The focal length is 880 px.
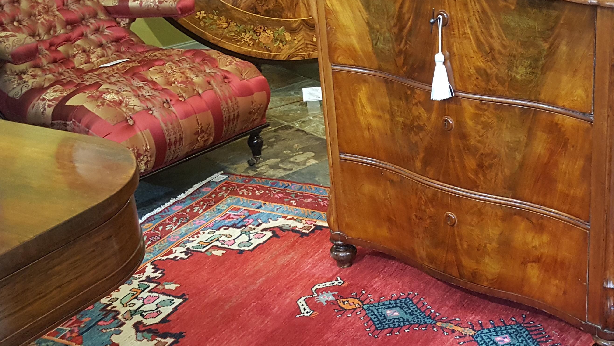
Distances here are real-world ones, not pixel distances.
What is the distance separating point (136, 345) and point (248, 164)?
1.48 m

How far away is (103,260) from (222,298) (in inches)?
64.9

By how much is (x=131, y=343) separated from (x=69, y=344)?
20 centimetres

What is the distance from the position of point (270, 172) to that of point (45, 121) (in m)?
0.97

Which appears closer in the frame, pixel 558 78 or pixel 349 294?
pixel 558 78

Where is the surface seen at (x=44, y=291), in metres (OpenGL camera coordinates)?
(-0.36, -0.17, -1.27)

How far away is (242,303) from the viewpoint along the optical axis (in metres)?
2.93

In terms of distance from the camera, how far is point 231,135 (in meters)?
3.82

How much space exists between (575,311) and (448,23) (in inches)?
33.8

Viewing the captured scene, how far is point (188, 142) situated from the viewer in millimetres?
3601

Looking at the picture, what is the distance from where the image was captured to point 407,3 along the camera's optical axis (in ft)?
8.03

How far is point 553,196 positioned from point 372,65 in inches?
27.0

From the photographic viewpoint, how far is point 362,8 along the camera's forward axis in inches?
102

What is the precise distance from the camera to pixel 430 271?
9.00 ft

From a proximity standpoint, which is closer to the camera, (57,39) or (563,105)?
(563,105)

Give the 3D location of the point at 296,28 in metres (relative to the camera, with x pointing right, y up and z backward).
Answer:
(-0.06, 0.80, -4.93)

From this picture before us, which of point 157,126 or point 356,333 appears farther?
point 157,126

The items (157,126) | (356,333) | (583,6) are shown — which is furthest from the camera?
(157,126)

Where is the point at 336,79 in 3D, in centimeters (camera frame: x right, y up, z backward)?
(9, 29, -278)

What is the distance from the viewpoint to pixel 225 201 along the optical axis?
3725 mm

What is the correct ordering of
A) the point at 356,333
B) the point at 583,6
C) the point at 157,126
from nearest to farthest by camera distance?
the point at 583,6, the point at 356,333, the point at 157,126

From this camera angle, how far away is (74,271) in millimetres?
1307

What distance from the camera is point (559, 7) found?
2.10 metres
